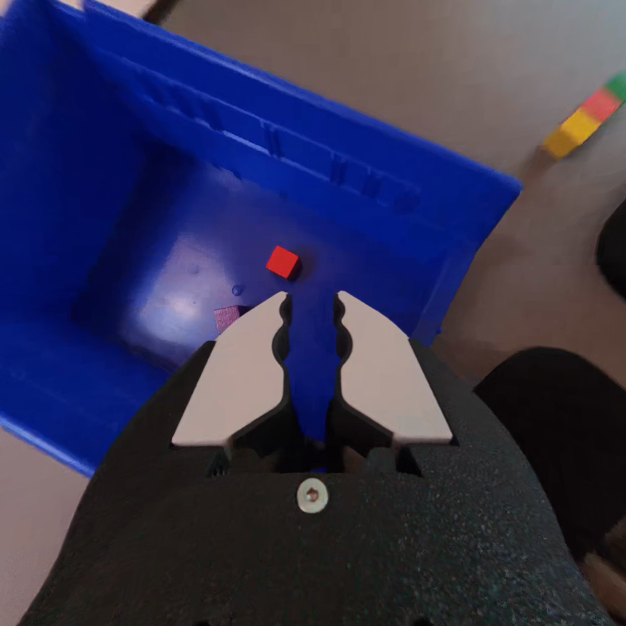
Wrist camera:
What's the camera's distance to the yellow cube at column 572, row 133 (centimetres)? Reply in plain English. The distance between the camera and the yellow cube at column 572, row 133 comes out to 19.6 centimetres.
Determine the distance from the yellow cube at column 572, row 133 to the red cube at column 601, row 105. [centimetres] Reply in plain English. The Euclidean distance from the yellow cube at column 572, row 133 to the red cube at column 601, row 105 measures 3.0 centimetres.
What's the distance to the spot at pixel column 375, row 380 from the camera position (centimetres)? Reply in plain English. The picture puts the spot at pixel column 375, row 380 at a depth of 7.8 centimetres.
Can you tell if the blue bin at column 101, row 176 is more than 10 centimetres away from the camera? Yes.
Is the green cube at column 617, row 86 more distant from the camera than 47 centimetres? No.
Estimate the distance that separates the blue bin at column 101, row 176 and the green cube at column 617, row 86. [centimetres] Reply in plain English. The blue bin at column 101, row 176 and the green cube at column 617, row 86 are 40.1 centimetres apart.
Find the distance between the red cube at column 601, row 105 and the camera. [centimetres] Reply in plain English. The camera sees the red cube at column 601, row 105 at a depth of 19.6 centimetres.
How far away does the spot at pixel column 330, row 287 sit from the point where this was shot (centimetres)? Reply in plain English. Relative to the camera, the spot at pixel column 330, row 287 sits at a depth of 22.2 centimetres.
